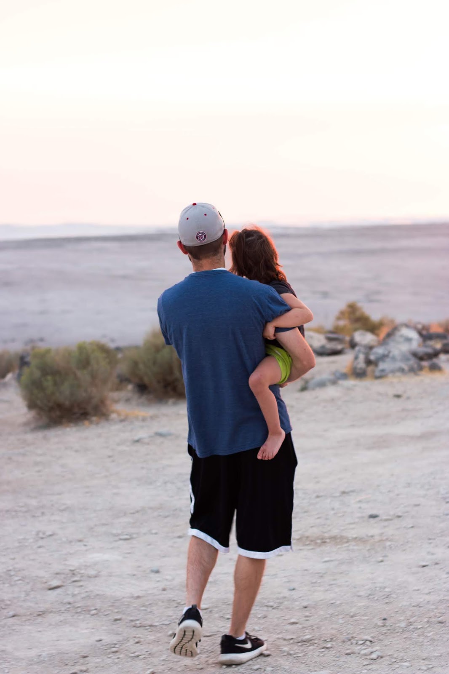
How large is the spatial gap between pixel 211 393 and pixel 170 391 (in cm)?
798

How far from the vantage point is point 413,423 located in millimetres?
8000

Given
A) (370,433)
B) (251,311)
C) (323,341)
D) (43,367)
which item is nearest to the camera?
(251,311)

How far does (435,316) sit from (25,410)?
2500cm

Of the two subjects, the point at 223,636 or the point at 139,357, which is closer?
the point at 223,636

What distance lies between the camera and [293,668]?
3.10 m

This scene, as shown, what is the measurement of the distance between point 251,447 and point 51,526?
3.14 meters

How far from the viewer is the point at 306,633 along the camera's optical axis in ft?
11.4

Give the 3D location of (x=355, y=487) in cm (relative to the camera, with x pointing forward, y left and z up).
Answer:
(596, -107, -122)

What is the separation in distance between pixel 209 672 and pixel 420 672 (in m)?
0.86

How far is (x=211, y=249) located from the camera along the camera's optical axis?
289 centimetres

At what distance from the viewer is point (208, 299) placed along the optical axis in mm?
2846

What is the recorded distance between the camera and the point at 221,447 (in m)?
2.95

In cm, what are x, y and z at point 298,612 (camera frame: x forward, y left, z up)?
(372, -38, -140)

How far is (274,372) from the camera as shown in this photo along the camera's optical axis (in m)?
2.83

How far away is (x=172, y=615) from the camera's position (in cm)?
385

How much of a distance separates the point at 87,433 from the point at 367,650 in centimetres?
606

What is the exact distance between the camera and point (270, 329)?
2832 millimetres

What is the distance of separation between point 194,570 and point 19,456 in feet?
17.4

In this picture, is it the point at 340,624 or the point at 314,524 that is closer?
the point at 340,624

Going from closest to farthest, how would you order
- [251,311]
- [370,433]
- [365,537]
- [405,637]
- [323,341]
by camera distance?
[251,311], [405,637], [365,537], [370,433], [323,341]

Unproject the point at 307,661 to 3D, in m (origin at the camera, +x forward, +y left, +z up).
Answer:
(3.16, -0.36, -1.40)
